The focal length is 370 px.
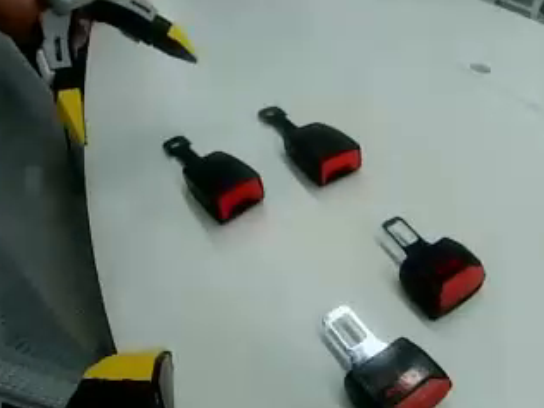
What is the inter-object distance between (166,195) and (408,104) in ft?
1.096

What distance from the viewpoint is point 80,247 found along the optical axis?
0.318 metres

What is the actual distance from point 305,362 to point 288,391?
0.077 ft

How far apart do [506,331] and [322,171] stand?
21.2 cm

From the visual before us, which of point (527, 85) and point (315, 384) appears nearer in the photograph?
point (315, 384)

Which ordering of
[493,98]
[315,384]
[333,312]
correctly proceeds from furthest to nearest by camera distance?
[493,98]
[333,312]
[315,384]

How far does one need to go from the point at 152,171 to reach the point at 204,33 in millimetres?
468

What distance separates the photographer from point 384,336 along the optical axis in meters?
0.226

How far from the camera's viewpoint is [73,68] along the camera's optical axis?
285 millimetres

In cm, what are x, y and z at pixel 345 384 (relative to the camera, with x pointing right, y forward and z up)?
(3.9, 19.7, -10.9)

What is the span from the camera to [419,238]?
0.926 ft

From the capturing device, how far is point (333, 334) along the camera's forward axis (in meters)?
0.233

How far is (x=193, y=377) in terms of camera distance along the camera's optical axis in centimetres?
21.9

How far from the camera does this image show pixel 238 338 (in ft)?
0.783

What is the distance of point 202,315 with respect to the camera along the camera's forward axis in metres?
0.255

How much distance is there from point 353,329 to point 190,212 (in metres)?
0.183

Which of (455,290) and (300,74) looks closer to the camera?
(455,290)

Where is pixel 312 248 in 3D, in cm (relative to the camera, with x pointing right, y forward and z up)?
(3.2, 29.1, -3.6)

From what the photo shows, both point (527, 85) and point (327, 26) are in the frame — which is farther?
point (327, 26)

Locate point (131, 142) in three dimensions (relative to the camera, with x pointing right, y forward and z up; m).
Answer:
(-0.182, 0.438, 0.077)

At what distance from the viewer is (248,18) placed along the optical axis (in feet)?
2.556

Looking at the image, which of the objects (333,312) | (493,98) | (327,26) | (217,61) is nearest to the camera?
(333,312)

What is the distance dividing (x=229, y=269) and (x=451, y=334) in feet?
0.568
